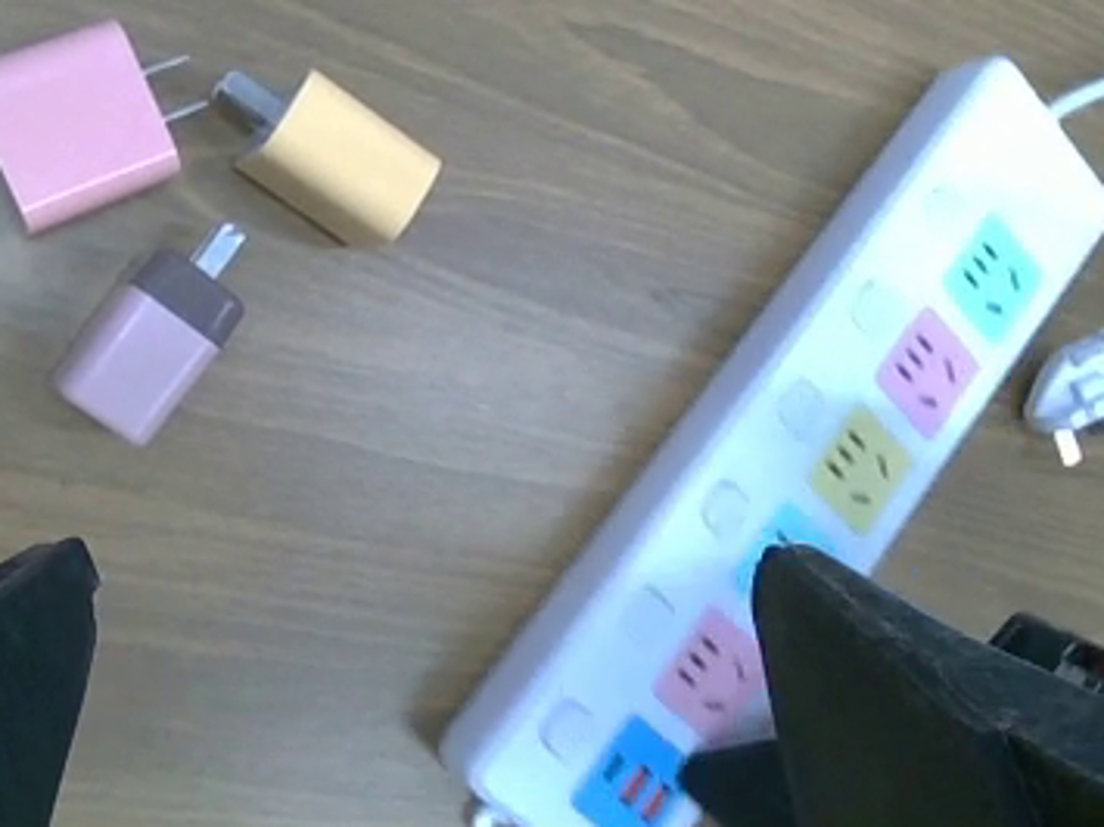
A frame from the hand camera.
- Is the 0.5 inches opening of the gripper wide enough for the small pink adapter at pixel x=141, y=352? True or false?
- False
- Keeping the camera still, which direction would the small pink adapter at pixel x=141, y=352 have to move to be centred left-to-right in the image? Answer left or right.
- Right
